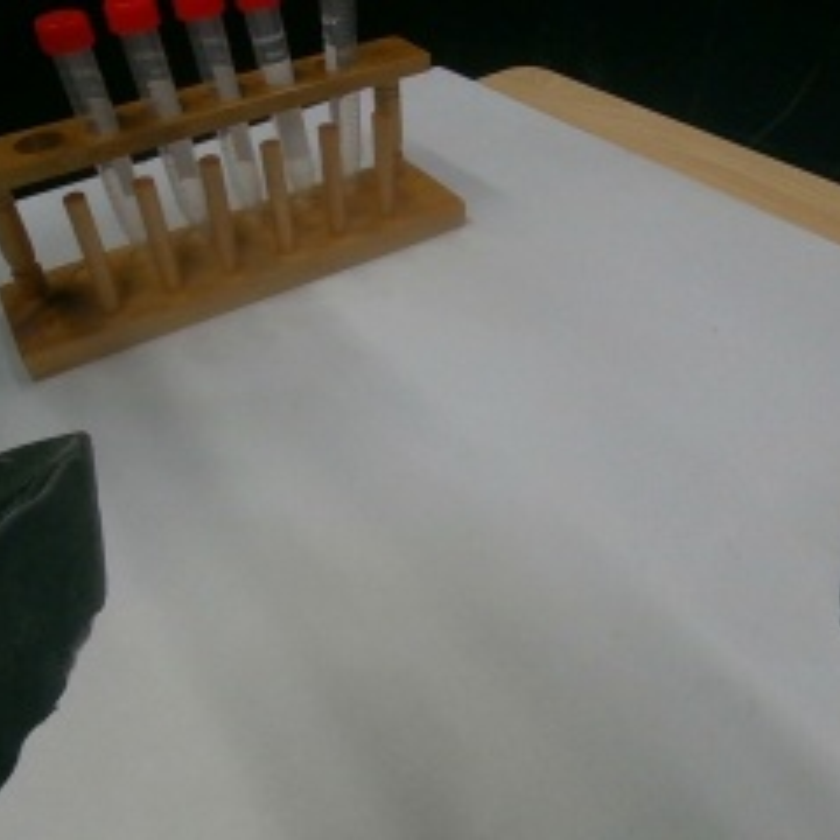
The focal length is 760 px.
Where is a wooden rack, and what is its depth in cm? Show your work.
Position in the image: (92, 306)
Edge pixels: (9, 260), (400, 153)
Span in the image = √((400 - 9)² + (260 - 153)²) = 405 px
True span ≈ 19.9 cm
Distance = focal length × true span / span in the image = 760 × 19.9 / 405 = 37.3 cm
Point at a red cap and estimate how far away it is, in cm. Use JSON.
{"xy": [68, 36], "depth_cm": 30.9}
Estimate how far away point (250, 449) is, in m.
0.31
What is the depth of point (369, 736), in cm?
22.4
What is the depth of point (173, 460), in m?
0.31
